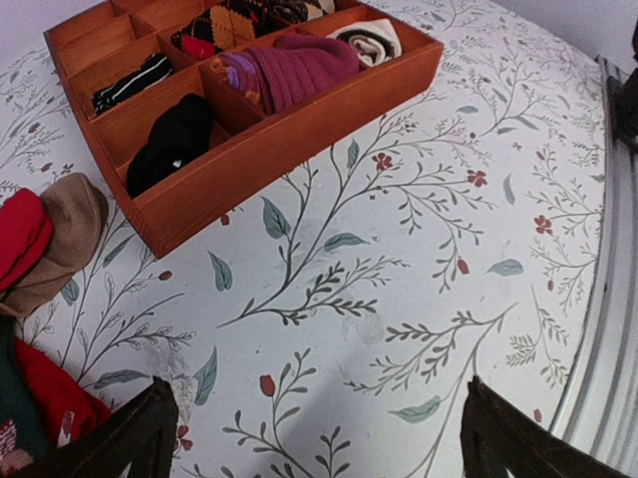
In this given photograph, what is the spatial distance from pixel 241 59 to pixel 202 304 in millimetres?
151

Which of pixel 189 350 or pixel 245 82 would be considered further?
pixel 245 82

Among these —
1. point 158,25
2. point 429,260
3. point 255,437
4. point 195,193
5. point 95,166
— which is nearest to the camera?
point 255,437

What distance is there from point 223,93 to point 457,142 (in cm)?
17.9

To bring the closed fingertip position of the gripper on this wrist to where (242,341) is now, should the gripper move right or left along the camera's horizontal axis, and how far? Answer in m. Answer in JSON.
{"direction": "left", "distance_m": 0.038}

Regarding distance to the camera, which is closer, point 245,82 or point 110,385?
point 110,385

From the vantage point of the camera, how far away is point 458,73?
11.99 inches

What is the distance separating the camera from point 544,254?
0.202 metres

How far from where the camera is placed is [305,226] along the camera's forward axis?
203 mm

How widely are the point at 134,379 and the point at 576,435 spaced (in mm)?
262

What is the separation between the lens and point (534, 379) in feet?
0.524

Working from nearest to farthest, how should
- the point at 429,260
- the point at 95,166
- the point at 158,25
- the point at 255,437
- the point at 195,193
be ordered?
1. the point at 255,437
2. the point at 195,193
3. the point at 429,260
4. the point at 95,166
5. the point at 158,25

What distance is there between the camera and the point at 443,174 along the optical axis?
23.0 centimetres

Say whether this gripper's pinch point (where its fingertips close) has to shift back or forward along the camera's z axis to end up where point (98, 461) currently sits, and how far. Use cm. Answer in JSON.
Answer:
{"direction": "back", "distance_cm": 4.1}

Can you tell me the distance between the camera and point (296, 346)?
167mm

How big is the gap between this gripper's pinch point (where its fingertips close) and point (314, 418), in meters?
0.068

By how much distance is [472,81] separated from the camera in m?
0.299

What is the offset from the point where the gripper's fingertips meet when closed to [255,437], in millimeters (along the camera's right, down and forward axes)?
(-30, 47, 49)

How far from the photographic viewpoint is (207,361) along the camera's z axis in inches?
6.31

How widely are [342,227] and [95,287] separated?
0.156 meters

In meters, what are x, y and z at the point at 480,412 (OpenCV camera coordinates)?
(0.046, 0.050, 0.079)

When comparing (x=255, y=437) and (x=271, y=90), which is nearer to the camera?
(x=255, y=437)

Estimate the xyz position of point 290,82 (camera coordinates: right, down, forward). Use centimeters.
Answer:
(-1.6, -9.4, 19.6)

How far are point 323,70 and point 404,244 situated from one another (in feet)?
0.408

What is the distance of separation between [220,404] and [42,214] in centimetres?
16.0

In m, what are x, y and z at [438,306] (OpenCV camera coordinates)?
(0.069, 0.041, 0.182)

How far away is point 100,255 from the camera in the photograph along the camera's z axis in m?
0.185
